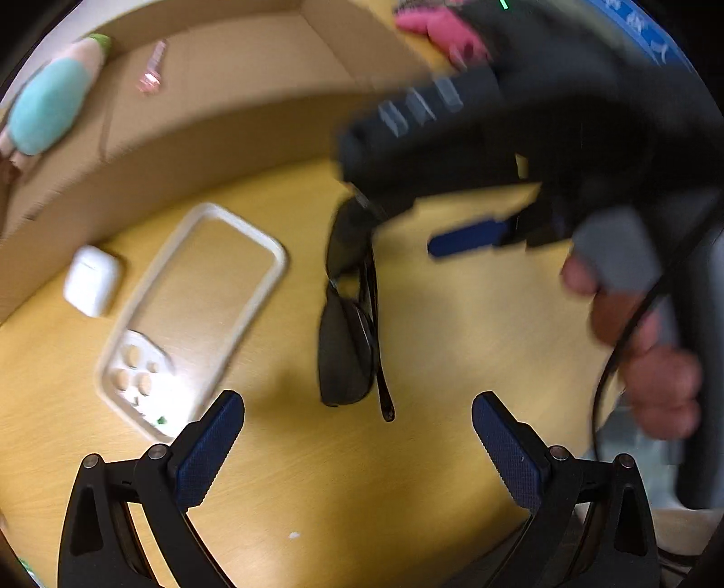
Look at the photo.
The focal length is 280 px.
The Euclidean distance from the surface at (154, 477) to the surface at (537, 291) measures 32.0 cm.
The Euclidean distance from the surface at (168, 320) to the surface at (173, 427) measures 7.3 cm.
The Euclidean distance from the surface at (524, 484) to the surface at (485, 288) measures 18.9 cm.
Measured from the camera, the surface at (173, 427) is 14.1 cm away.
